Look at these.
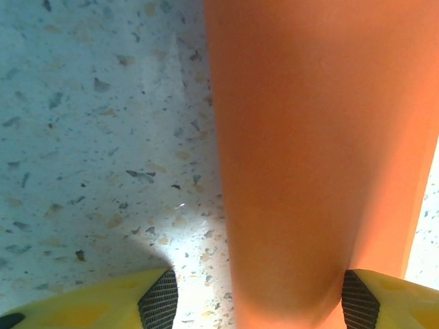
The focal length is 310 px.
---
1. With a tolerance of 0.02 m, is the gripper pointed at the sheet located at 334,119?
no
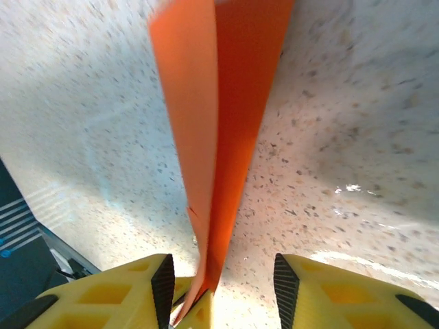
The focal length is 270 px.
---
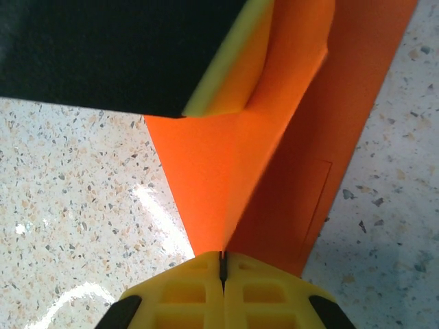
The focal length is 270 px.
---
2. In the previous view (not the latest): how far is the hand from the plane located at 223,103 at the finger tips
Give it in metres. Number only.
0.065
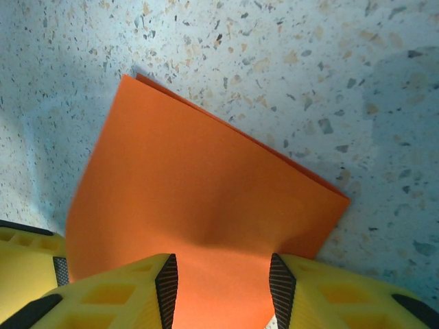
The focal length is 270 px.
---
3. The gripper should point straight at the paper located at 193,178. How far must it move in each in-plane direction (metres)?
0.012 to the left, then 0.023 up
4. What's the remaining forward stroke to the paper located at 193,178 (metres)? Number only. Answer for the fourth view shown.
0.022
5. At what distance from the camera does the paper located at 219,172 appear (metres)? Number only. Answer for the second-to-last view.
0.113
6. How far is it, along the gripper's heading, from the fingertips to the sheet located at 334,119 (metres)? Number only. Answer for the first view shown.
0.008
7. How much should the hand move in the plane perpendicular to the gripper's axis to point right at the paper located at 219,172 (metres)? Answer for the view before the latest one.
0.002 to the left, then 0.020 up
